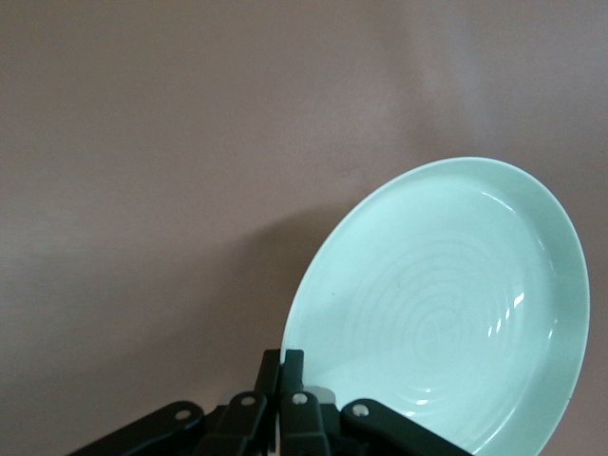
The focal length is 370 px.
Q1. Estimate the camera's range to the spot at pixel (327,208). A rough figure will do.
A1. 11 inches.

Q2. How far would I have to move to get from the spot at pixel (167,400) to the spot at pixel (329,155) in a straight line? A rough figure will do.
A2. 9 inches.

Q3. Is it the spot at pixel (566,240) or the spot at pixel (167,400) that's closer to the camera?
A3. The spot at pixel (566,240).

Q4. Can you measure the spot at pixel (64,186) to the spot at pixel (154,122)? A rough figure will do.
A4. 3 inches.

Q5. Quick one: depth of the spot at pixel (154,122)? A rough figure will do.
A5. 10 inches.

Q6. the depth at the spot at pixel (64,186)? A rough figure will do.
A6. 10 inches.

Q7. Depth estimate for the spot at pixel (255,112), please. A rough figure will do.
A7. 11 inches.

Q8. distance camera the spot at pixel (329,155)
A rough figure will do.
A8. 11 inches.

